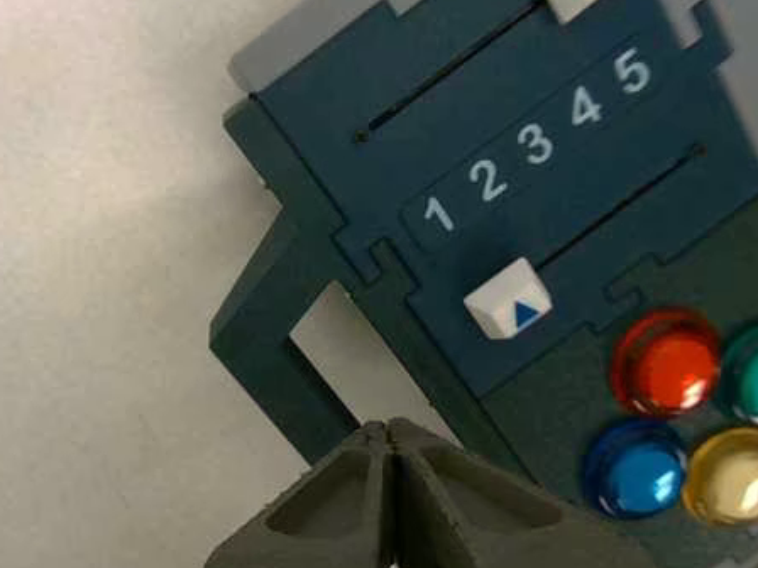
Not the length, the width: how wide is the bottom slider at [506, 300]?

2.0 cm.

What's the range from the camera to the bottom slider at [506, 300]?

18.2 cm.

